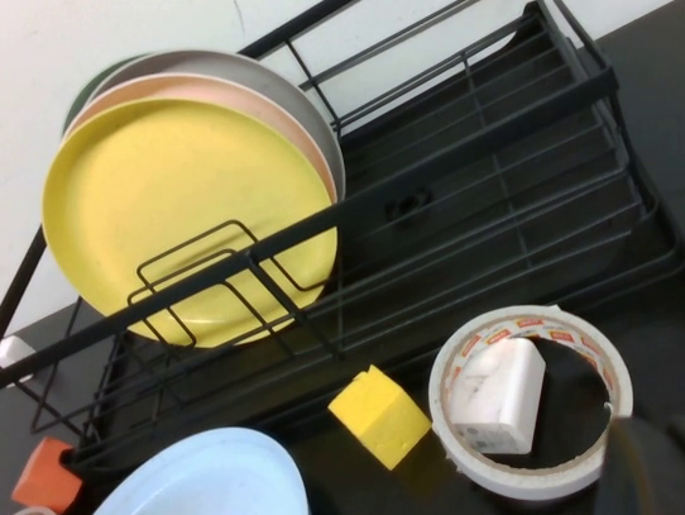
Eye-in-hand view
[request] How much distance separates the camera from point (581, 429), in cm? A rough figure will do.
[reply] The z-distance from the camera to point (581, 429) is 38 centimeters.
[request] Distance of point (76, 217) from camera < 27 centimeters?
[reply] no
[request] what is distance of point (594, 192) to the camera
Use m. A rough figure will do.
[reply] In this image, the depth of point (594, 192) is roughly 0.49 meters.
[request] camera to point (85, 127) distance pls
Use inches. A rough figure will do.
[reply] From where the picture was taken, point (85, 127) is about 19 inches away.
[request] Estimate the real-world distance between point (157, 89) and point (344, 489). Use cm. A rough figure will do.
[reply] Point (157, 89) and point (344, 489) are 26 centimeters apart.
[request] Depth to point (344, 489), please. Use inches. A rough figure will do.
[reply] Point (344, 489) appears at a camera distance of 17 inches.
